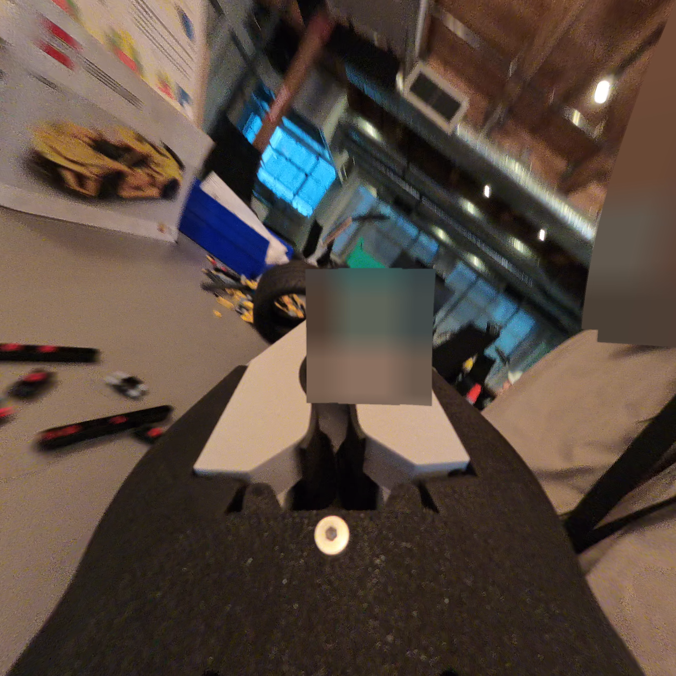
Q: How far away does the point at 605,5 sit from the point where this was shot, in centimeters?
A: About 216.1 cm.
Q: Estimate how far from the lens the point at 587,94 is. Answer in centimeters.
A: About 277.8 cm.
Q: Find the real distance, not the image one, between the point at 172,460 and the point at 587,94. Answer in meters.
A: About 4.398 m.
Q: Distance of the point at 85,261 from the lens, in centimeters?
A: About 29.8 cm.
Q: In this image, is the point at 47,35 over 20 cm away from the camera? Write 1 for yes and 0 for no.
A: 1
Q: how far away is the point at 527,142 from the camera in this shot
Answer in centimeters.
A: About 355.5 cm.
